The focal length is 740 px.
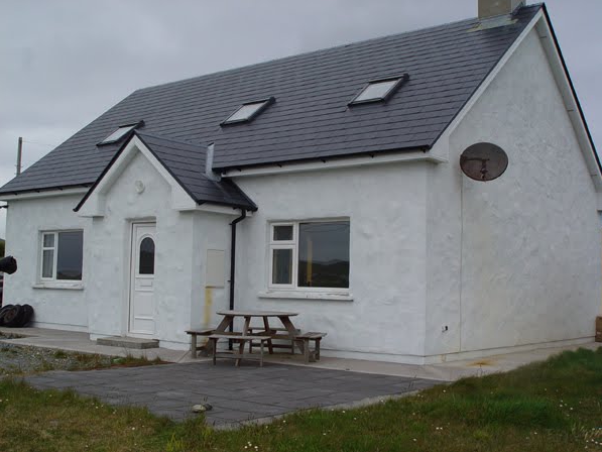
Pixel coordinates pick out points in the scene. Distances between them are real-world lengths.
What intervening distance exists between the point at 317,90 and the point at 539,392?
30.9ft

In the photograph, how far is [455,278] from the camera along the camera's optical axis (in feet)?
43.1

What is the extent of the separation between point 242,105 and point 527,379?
10.4m

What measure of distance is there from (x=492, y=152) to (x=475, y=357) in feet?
12.3

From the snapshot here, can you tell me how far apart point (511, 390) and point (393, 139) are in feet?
17.4

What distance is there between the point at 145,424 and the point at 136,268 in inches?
335

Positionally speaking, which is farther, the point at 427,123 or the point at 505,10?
the point at 505,10

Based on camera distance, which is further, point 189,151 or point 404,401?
point 189,151

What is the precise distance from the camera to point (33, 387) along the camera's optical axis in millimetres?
8849

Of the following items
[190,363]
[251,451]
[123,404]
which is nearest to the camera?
[251,451]

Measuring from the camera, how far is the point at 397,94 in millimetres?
14533

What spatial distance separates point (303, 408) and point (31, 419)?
2.83 metres

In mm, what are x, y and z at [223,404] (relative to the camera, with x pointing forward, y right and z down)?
(8359, -879, 2015)

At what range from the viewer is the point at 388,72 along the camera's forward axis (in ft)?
52.1

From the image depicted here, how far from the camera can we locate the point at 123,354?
43.2 feet

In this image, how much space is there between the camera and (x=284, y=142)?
14.9 metres

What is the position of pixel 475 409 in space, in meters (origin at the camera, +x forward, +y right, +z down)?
(7.80, 1.84, 1.93)

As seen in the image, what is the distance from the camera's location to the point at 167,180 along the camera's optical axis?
46.2 feet

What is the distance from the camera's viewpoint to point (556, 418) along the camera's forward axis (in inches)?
298

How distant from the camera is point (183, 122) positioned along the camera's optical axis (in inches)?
745

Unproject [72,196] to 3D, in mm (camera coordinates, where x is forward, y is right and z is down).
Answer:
(18418, -5711, -742)

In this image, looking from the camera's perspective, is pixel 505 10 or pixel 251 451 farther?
pixel 505 10

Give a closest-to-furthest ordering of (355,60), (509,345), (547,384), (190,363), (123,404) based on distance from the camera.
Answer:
(123,404), (547,384), (190,363), (509,345), (355,60)
